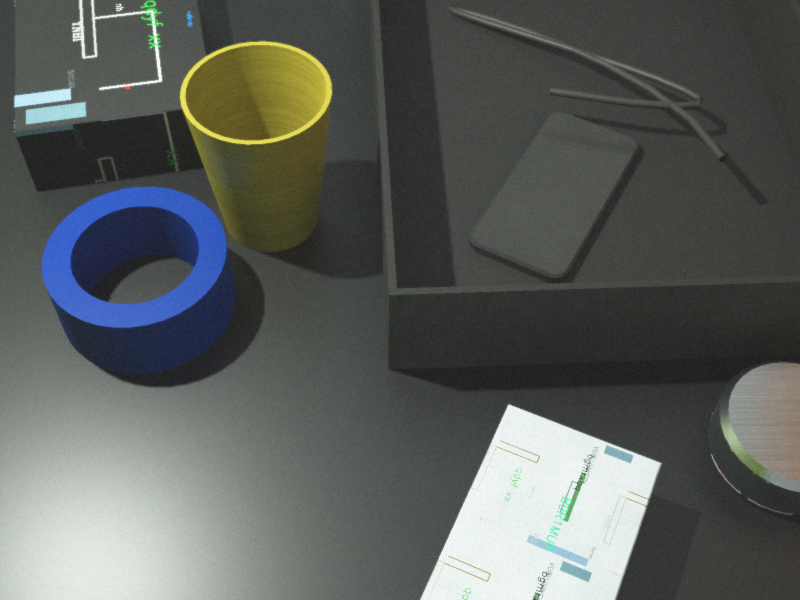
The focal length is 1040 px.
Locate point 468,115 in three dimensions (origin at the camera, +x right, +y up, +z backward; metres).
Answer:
(0.050, 0.135, -0.766)

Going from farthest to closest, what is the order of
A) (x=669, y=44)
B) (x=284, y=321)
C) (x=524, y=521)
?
(x=669, y=44) → (x=284, y=321) → (x=524, y=521)

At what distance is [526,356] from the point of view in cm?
63.2

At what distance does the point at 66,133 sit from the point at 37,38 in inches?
3.63

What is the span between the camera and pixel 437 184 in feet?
2.377

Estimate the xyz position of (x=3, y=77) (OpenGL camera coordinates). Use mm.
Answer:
(-299, 168, -788)

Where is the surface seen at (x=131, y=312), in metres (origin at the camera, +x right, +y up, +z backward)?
(-0.154, -0.007, -0.599)

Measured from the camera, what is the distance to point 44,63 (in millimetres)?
712

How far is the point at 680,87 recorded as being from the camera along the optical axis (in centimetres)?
74.8

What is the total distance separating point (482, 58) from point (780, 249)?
0.267m

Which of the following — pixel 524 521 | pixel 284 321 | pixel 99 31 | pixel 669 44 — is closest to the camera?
pixel 524 521

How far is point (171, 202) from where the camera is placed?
25.60 inches

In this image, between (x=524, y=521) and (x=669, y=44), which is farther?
(x=669, y=44)

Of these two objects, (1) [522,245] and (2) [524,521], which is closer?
(2) [524,521]

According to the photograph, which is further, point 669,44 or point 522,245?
point 669,44

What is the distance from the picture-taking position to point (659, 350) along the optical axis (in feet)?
2.081

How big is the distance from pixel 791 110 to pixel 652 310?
241 mm

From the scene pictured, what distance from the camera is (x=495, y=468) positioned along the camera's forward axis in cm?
55.5

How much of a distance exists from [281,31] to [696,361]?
0.414m

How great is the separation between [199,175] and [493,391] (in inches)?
10.36

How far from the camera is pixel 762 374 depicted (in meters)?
0.596

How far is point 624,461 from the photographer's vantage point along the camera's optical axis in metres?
0.559

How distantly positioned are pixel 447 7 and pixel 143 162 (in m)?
0.285
